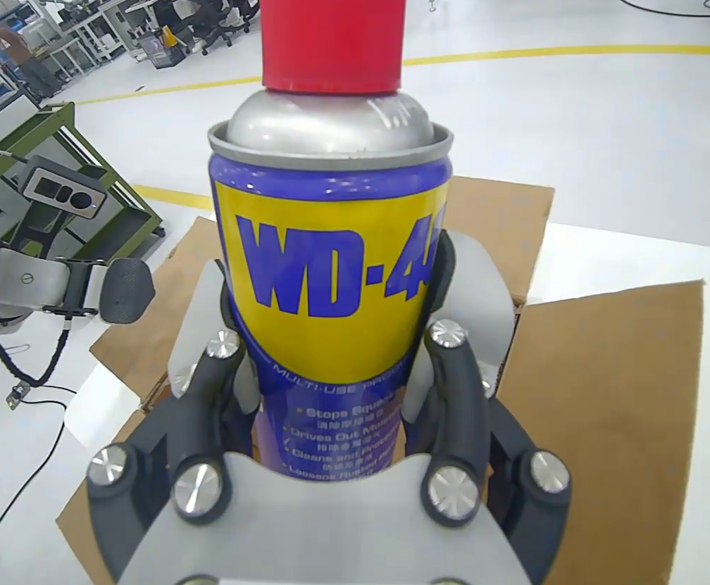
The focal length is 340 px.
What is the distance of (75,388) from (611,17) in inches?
137.97

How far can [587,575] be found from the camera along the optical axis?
15.4 cm

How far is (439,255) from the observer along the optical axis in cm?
9.8

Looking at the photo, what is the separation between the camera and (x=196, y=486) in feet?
0.189

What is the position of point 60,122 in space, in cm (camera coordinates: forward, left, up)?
(120.7, 121.7, 69.4)

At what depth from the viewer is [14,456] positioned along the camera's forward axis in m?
1.251

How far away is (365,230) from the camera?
6.7 cm

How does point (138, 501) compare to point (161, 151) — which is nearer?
point (138, 501)

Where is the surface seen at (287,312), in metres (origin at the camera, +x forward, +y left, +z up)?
(0.078, 0.016, -0.005)

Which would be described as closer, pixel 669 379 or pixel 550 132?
pixel 669 379

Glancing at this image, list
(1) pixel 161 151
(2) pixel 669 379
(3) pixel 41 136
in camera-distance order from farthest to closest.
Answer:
(1) pixel 161 151, (3) pixel 41 136, (2) pixel 669 379

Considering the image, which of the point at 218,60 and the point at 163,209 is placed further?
the point at 218,60

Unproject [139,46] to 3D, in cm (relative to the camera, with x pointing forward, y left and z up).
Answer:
(377.7, 279.3, 315.9)

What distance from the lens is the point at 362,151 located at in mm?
62

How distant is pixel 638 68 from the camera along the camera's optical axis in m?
1.516

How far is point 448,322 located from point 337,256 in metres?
0.033

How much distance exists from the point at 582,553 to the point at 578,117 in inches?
72.93

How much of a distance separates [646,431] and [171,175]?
2.679 m

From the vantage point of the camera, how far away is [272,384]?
0.306ft

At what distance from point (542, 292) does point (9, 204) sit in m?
2.115

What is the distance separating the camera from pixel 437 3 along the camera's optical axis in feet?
8.563

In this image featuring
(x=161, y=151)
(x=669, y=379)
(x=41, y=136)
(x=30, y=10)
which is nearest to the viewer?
(x=669, y=379)

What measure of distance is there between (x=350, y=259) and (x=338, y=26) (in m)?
0.045
